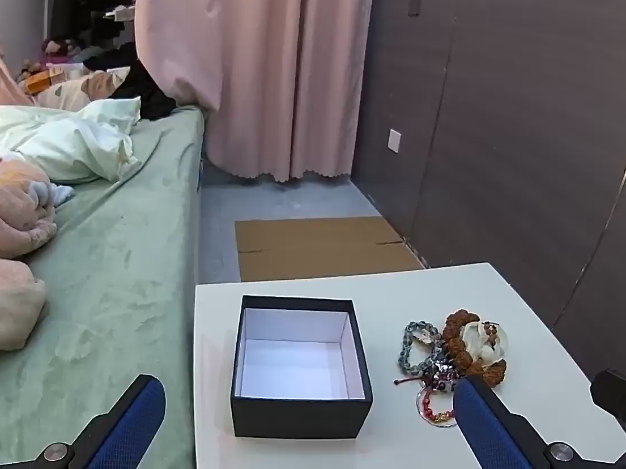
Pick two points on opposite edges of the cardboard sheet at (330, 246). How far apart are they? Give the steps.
Real span: about 66.5 cm
Opposite edges: (238, 251), (404, 242)
Span in the image = sqrt((404 - 238)^2 + (251 - 242)^2) = 166 px
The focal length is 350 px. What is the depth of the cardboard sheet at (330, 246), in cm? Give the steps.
Depth = focal length * real span / span in the image = 350 * 66.5 / 166 = 140.2 cm
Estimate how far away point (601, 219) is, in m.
0.54
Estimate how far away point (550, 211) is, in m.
0.68
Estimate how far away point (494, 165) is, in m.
0.85
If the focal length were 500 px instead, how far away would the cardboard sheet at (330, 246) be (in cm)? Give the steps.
Depth = focal length * real span / span in the image = 500 * 66.5 / 166 = 200.3 cm
